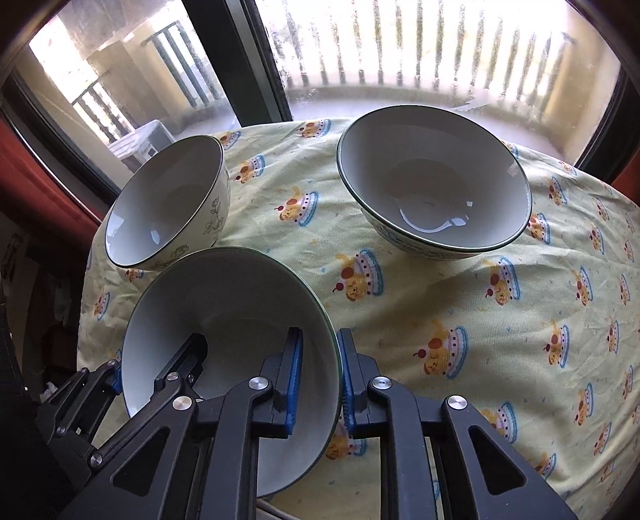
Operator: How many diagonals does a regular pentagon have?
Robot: A regular pentagon has five diagonals.
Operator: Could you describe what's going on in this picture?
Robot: Three bowls with white insides sit on a pale yellow cloth printed with little cartoon figures, beside large windows. Black gripper jaws reach in from the bottom of the view, close to the nearest bowl. A railing is visible through the bright glass.
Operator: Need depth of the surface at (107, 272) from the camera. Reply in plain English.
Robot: 8.7 in or so.
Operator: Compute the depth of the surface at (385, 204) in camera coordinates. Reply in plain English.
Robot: Maybe 6.2 in.
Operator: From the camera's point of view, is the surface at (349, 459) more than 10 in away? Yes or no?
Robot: no
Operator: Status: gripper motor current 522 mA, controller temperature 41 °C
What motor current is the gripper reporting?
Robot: 522 mA
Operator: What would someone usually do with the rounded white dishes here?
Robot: They are normally used for holding and serving food such as rice or soup.
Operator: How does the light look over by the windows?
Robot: Very bright and overexposed
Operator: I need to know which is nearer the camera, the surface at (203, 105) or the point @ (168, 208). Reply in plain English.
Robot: The nearer one is the point @ (168, 208).
